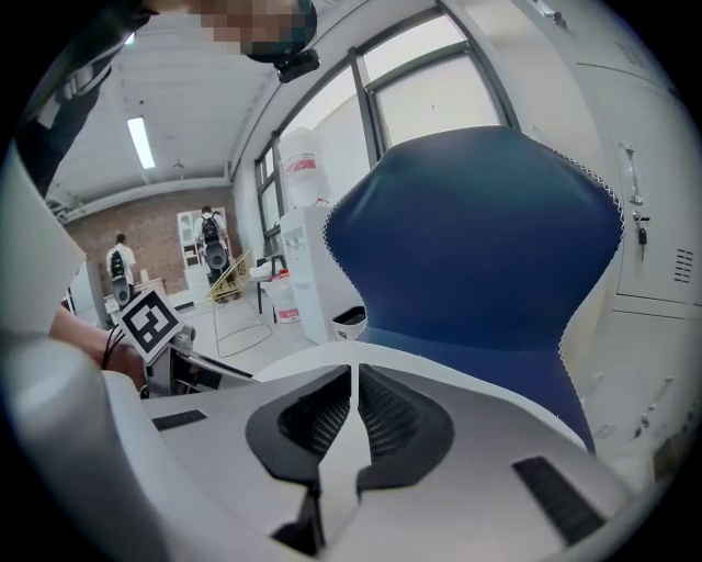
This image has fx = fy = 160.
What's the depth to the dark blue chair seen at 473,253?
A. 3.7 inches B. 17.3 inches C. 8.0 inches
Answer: C. 8.0 inches
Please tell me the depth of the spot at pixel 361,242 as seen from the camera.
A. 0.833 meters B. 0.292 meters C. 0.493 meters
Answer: B. 0.292 meters
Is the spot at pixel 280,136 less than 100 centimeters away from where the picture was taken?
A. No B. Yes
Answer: A. No
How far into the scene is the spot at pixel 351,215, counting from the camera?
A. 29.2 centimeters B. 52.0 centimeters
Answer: A. 29.2 centimeters
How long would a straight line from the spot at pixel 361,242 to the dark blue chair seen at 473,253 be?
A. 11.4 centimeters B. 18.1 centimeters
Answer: B. 18.1 centimeters
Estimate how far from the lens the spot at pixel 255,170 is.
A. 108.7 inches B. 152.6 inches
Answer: A. 108.7 inches
